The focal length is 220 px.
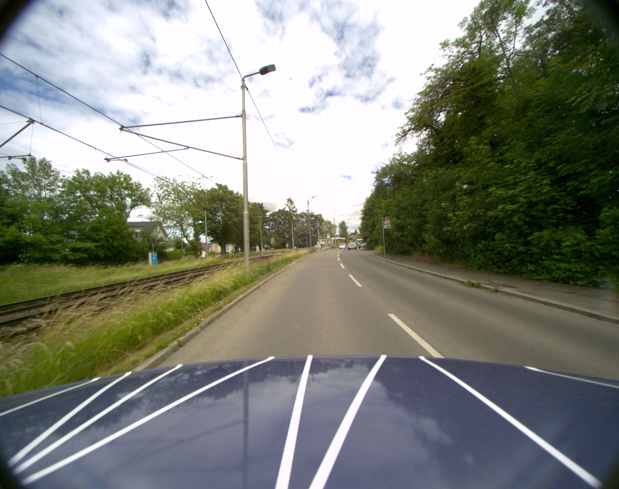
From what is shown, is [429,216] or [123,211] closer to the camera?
[429,216]

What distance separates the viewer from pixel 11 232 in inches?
874

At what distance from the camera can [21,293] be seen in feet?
34.2

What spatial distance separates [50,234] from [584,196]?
42499 millimetres

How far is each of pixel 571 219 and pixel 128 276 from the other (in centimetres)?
2349

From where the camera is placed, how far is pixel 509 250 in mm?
7208

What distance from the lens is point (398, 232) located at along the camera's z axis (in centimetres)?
1840

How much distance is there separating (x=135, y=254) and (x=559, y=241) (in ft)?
156

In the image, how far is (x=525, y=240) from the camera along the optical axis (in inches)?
283

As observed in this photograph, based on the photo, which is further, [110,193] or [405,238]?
[110,193]

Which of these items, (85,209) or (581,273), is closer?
(581,273)

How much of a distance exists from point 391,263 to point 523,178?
356 inches

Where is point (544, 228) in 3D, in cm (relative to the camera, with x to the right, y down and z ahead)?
(710, -55, 660)

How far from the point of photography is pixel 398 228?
1767cm

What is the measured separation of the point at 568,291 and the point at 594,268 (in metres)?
0.79

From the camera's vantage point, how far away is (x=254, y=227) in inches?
1847

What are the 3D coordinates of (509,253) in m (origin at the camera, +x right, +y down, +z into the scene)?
(6.75, 0.21, 7.39)

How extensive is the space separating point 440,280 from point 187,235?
28897 mm

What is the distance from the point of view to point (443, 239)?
12188mm

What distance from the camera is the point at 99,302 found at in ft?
27.4

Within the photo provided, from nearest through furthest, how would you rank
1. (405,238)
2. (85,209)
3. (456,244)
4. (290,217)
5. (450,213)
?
(450,213)
(456,244)
(405,238)
(85,209)
(290,217)

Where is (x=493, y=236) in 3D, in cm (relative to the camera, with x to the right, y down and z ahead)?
(696, -39, 828)

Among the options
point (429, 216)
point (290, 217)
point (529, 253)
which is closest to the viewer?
point (529, 253)
